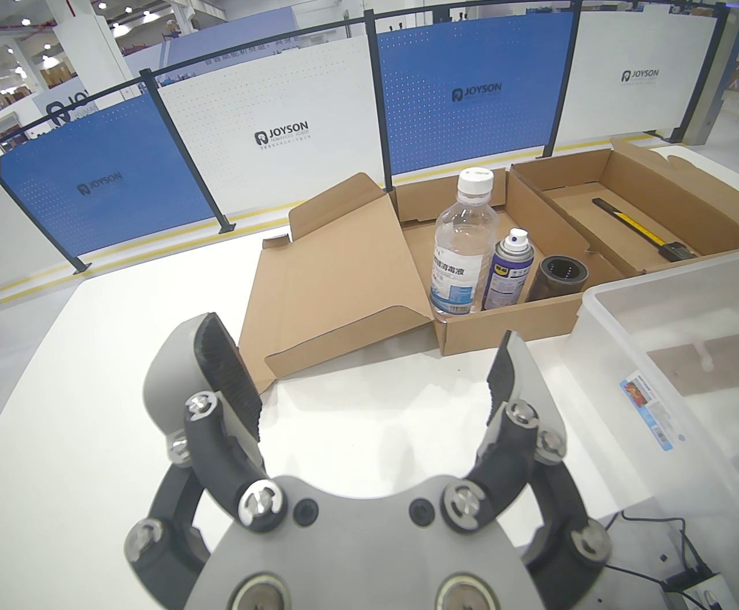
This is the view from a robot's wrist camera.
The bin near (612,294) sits ten inches from the camera.
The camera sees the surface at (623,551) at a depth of eight inches.
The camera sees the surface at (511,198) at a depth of nineteen inches.
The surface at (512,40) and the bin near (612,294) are one hundred inches apart.
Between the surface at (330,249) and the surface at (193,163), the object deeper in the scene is the surface at (193,163).
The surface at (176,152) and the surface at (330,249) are ninety-two inches apart.
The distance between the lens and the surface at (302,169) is eighty-eight inches.
